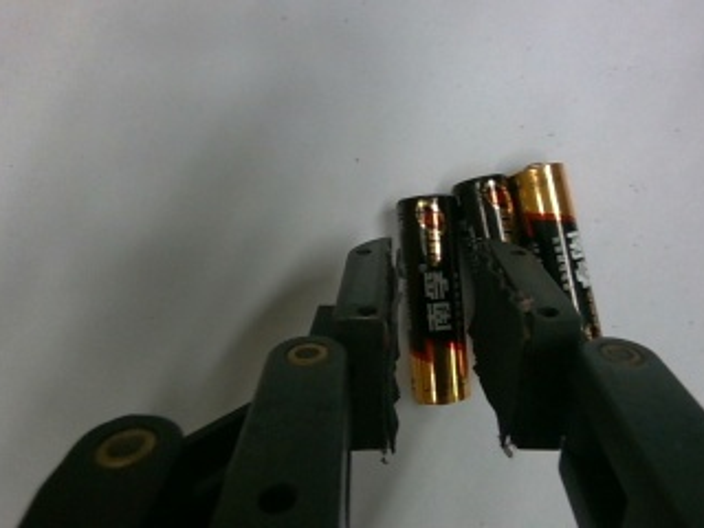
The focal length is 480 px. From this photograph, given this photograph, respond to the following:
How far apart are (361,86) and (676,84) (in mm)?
86

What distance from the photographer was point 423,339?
110 mm

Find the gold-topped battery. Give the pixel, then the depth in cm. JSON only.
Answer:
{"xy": [557, 234], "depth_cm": 10.8}

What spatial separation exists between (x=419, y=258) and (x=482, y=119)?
0.04 m

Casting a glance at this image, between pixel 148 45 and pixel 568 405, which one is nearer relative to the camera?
pixel 568 405

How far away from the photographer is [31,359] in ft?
0.41

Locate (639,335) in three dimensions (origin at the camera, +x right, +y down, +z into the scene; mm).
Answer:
(77, 19, 121)

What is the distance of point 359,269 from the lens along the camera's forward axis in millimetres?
90

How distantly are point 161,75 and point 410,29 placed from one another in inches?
2.57

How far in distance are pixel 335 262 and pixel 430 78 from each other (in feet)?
0.18

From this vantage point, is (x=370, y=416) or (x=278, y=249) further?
(x=278, y=249)

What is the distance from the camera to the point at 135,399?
124 millimetres

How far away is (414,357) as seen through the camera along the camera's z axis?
0.367 ft

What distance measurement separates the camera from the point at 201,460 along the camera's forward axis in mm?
66

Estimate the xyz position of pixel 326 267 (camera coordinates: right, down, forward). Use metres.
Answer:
(-0.006, 0.001, 0.124)

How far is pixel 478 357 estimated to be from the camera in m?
0.09

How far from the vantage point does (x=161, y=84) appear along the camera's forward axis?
0.411 feet
